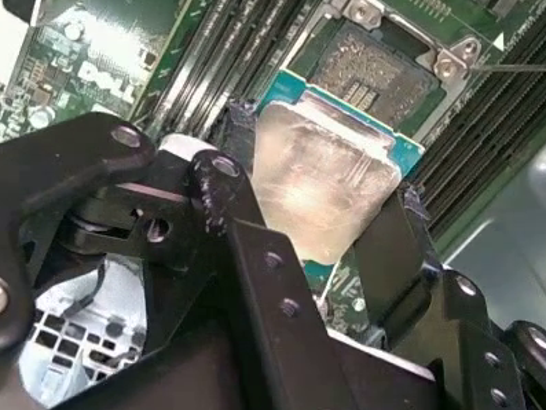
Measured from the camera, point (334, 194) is 14.9 cm away.
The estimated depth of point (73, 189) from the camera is 8.7 cm.
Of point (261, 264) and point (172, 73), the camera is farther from point (172, 73).
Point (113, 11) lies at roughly 22.8 cm from the camera.
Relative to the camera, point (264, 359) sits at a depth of 6.8 cm.
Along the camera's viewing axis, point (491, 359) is 9.4 cm out.
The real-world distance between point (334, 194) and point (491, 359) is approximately 6.6 cm.
